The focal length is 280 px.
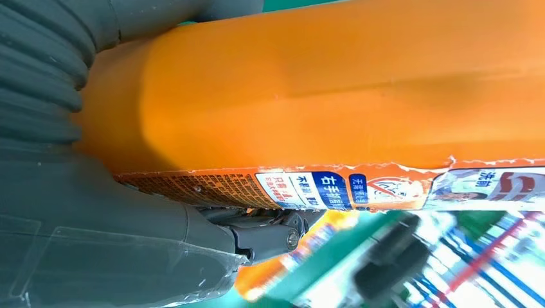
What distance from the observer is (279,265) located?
42.6 cm

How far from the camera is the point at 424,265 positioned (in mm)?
873

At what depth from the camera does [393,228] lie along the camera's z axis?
0.774 meters

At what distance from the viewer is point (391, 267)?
83.8 cm

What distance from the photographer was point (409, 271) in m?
0.845

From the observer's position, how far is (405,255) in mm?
848
